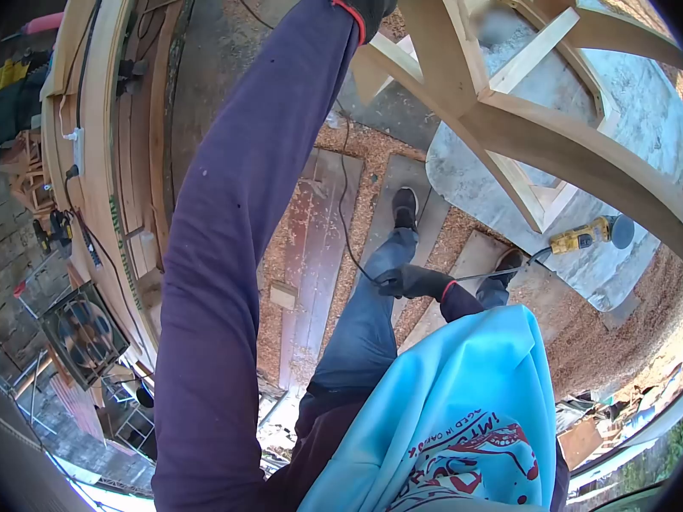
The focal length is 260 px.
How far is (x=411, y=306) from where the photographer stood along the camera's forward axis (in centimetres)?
133.4

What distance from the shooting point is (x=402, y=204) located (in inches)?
41.34

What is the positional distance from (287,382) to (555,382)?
2196 millimetres

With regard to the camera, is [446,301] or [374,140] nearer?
[446,301]

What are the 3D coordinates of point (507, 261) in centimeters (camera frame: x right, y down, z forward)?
(72.5, 2.4, 97.9)

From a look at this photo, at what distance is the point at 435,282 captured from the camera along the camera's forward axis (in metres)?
0.489

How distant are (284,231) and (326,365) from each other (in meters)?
0.878

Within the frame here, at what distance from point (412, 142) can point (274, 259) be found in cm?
94.5

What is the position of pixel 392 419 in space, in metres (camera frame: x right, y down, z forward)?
(0.036, 0.114, 0.155)

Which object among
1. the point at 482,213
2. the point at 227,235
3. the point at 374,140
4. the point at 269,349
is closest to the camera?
the point at 227,235

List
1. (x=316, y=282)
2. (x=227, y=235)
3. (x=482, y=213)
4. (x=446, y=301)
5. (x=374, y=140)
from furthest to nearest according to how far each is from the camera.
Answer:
1. (x=316, y=282)
2. (x=374, y=140)
3. (x=482, y=213)
4. (x=446, y=301)
5. (x=227, y=235)

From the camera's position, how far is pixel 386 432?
0.483 ft

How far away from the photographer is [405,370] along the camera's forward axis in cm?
18.4

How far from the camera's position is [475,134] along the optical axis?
0.367m

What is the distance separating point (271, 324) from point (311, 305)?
0.435m

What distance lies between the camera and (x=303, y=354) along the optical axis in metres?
1.825

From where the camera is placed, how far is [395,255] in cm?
84.6

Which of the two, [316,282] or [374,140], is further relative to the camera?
[316,282]

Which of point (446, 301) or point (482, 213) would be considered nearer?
point (446, 301)

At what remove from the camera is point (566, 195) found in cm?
38.6

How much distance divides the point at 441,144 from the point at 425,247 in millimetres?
616

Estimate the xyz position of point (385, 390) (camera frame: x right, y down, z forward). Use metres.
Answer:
(0.033, 0.098, 0.172)

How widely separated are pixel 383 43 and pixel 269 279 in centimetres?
135.9
